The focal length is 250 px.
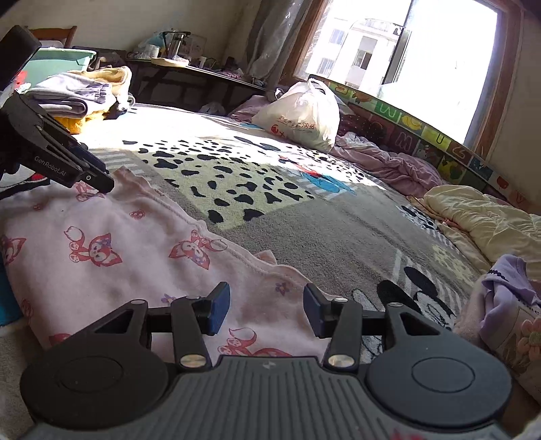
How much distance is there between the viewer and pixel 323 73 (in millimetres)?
1569

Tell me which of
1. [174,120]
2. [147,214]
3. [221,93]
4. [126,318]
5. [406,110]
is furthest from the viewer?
[221,93]

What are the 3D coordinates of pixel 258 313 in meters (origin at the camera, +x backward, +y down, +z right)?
(-0.180, 0.064, -0.007)

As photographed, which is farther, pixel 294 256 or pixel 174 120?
pixel 174 120

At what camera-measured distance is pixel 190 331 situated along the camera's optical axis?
0.229ft

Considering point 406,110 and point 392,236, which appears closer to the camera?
point 392,236

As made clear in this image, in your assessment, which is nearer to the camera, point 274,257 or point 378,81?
point 274,257

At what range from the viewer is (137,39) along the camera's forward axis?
124.3cm

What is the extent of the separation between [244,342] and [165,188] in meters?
0.22

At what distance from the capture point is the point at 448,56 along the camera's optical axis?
104.6 centimetres

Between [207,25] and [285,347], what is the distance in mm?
2367

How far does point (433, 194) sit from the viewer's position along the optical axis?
0.85 metres

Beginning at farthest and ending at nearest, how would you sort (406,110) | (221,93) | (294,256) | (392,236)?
(221,93) > (406,110) > (392,236) > (294,256)

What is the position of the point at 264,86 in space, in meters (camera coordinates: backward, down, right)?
(-1.746, -1.101, -0.019)

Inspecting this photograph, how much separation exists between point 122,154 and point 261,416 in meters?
0.41

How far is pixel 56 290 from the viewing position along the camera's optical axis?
117mm

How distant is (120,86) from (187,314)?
0.62 m

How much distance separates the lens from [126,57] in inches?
45.03

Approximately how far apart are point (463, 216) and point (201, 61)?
1.93 metres

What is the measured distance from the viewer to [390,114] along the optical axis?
4.283 feet

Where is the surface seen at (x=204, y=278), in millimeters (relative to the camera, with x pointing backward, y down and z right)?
(-187, 38, -48)

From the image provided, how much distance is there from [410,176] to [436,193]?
0.691 ft

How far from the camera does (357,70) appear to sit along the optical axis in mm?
1440
